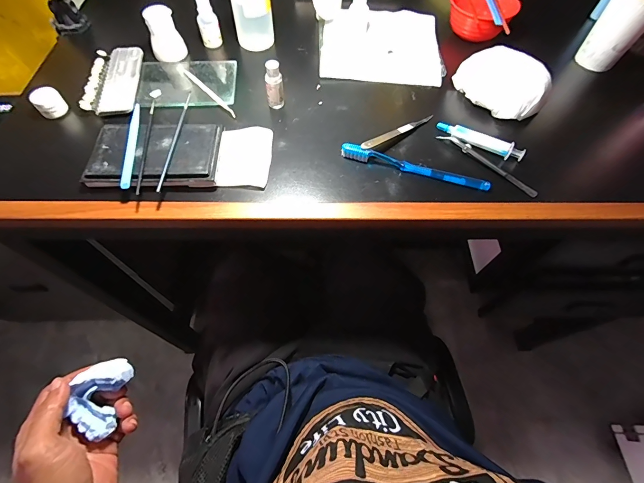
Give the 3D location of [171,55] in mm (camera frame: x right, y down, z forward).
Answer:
(-237, -293, 507)

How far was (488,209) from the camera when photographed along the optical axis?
387mm

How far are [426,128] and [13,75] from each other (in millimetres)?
775

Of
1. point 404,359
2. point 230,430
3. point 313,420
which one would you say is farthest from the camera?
point 404,359

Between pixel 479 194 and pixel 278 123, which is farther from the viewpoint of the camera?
pixel 278 123

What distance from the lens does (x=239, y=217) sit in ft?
1.227

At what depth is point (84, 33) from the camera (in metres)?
0.572

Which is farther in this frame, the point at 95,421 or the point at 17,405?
the point at 17,405

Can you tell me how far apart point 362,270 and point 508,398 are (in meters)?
0.799

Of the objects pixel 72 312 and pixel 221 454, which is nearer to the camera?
pixel 221 454

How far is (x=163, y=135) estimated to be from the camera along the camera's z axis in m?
0.407

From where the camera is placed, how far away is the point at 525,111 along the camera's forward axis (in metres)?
0.445

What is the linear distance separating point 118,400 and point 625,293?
2.622 feet

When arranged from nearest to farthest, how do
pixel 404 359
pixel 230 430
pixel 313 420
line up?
pixel 313 420 < pixel 230 430 < pixel 404 359

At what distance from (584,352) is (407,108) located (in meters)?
1.015

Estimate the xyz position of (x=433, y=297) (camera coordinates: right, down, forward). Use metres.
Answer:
(0.403, 0.201, 1.171)

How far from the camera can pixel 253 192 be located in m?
0.396

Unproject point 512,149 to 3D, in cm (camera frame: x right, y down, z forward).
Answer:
(24.7, -11.9, 41.8)

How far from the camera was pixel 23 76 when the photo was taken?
0.618m

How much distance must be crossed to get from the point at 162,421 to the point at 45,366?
457 millimetres

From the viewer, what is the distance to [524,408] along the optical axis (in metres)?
1.011

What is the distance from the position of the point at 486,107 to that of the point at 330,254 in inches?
13.49

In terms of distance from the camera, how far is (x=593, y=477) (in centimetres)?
89.7
